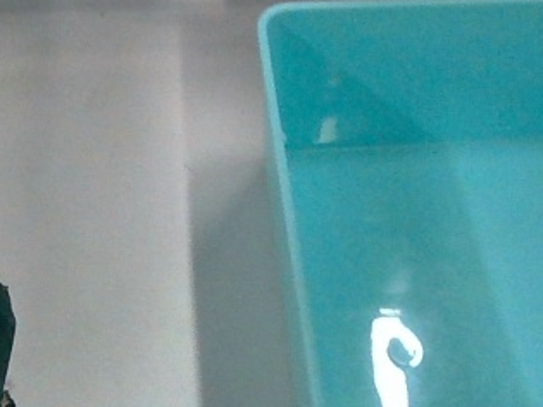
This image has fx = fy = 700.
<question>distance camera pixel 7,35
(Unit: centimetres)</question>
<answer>Roughly 40.7 cm</answer>
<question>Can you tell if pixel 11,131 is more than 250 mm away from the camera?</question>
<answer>Yep</answer>
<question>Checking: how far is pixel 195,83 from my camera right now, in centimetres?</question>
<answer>Roughly 39.4 cm</answer>
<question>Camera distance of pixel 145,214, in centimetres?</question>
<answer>Roughly 34.7 cm</answer>
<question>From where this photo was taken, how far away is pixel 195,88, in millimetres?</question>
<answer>Roughly 391 mm</answer>
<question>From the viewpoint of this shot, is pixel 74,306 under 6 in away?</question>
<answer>Nope</answer>
